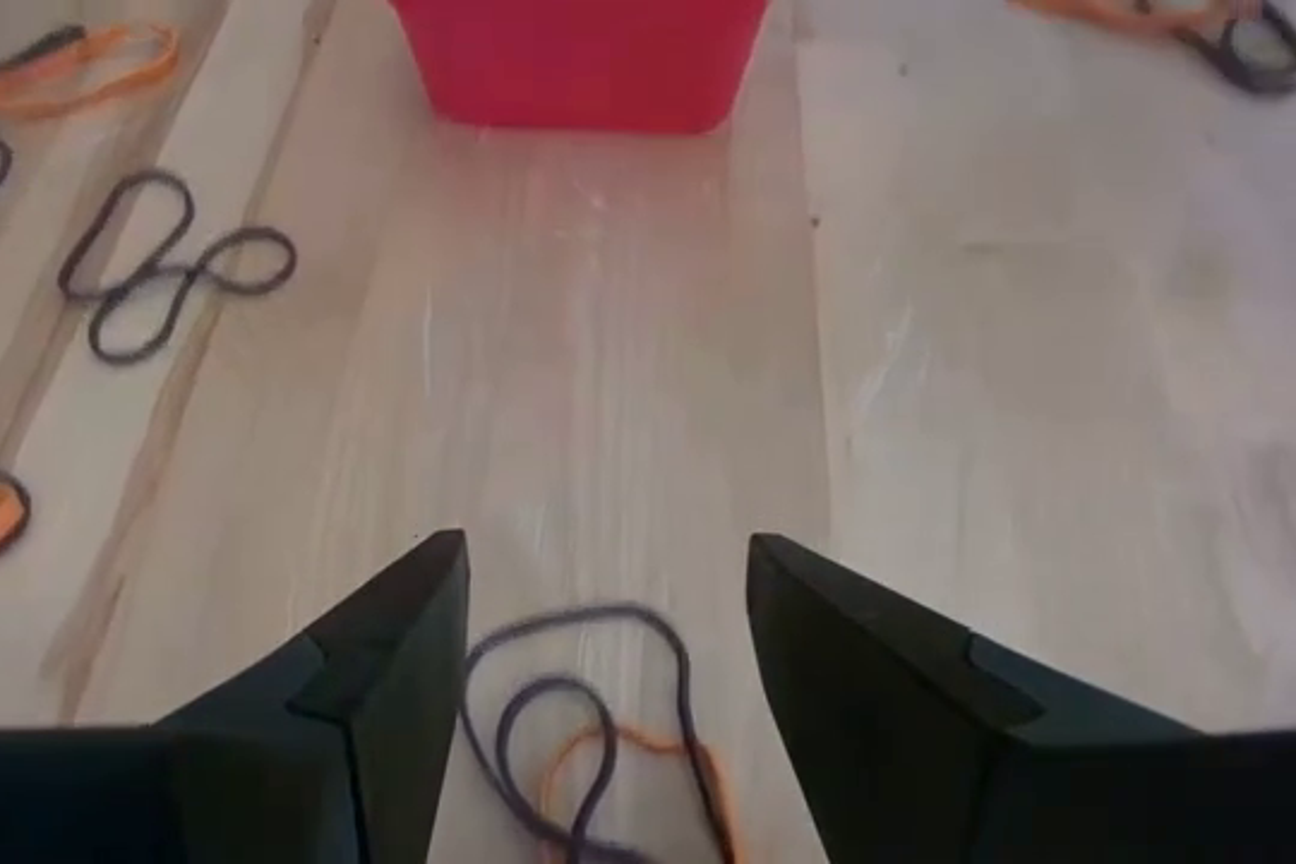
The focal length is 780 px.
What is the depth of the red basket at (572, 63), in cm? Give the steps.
True span ~ 10.8 cm
Edges: (418, 66), (745, 66)
Apparent span = 745 - 418 = 327 px
Distance = focal length * true span / apparent span = 780 * 10.8 / 327 = 25.8 cm
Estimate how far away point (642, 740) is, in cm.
18.1
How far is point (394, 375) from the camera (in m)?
0.234
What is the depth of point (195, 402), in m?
0.234
